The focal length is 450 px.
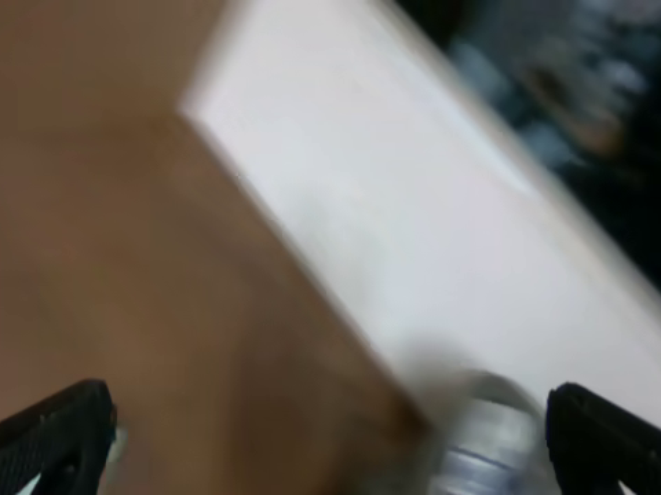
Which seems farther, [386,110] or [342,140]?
[342,140]

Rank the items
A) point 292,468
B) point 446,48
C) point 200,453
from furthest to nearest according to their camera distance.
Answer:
point 446,48, point 292,468, point 200,453

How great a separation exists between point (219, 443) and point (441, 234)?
38.7cm

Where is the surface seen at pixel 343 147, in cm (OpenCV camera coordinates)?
(1.9, -14.7, 65.9)

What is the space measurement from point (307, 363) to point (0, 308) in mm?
388

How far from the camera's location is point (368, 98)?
1.991 ft

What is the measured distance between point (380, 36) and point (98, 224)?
0.451m

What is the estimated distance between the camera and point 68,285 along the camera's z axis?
544mm

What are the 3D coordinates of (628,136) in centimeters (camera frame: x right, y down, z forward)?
(36.5, -13.6, 54.3)

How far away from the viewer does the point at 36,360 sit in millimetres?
483

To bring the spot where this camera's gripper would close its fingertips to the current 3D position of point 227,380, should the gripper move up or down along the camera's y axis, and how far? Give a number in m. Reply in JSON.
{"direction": "down", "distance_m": 0.140}

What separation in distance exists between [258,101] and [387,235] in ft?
1.018

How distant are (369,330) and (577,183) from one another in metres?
0.379

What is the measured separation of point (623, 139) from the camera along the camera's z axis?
0.547 m

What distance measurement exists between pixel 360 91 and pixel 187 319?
38.8 centimetres

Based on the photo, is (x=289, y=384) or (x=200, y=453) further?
(x=289, y=384)

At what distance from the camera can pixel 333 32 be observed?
607 millimetres

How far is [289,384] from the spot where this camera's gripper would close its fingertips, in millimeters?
559

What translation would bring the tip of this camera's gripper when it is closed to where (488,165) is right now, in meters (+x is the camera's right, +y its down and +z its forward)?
(0.190, -0.132, 0.441)

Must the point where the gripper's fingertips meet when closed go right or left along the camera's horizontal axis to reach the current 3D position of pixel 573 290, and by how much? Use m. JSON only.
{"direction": "right", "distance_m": 0.286}

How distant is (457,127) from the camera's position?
1.790 feet

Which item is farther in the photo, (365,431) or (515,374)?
(365,431)

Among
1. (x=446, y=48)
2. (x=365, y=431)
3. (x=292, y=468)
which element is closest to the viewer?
(x=292, y=468)

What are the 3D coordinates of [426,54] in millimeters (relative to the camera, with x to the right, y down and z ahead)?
(120, -243, 560)

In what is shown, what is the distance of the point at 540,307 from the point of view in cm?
55.3

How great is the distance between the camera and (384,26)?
0.562 metres

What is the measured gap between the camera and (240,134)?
30.85 inches
